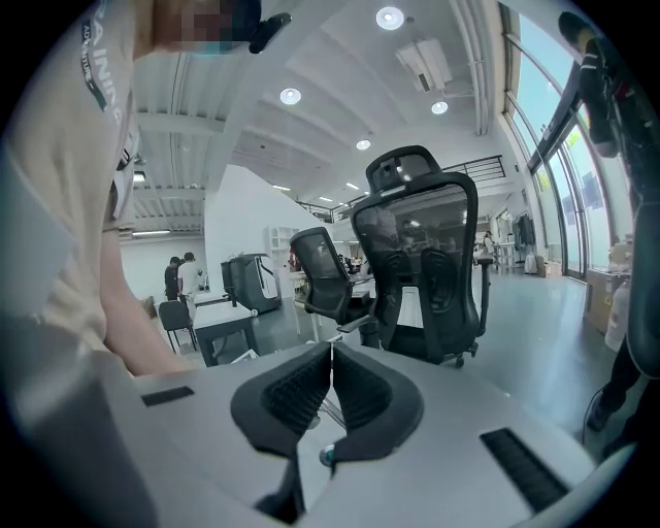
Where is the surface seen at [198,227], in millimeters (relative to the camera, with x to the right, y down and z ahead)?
(-4324, -1244, 4070)

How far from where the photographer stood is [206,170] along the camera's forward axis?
200.7 centimetres

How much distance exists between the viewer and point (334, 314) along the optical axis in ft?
3.041

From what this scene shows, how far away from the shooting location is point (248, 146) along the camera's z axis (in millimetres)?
4264

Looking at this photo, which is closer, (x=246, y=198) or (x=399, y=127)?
(x=246, y=198)

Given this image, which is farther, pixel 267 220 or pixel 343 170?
pixel 343 170

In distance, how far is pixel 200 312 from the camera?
1033 mm

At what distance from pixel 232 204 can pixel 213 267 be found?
1.440 m

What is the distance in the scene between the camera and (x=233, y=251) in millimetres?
2890

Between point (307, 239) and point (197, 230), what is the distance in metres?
5.262

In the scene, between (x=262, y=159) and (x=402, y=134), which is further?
(x=262, y=159)

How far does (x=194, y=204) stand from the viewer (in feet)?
9.925

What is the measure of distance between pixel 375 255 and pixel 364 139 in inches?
227.69

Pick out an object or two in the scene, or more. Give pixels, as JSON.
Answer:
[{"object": "black mesh-backed office chair", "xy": [429, 257]}]

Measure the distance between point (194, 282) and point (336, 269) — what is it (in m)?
4.089

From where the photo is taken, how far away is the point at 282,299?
142.99 inches

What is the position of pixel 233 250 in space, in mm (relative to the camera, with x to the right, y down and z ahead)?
(-2025, -321, 2894)

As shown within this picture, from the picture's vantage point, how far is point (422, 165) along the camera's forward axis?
1.513ft
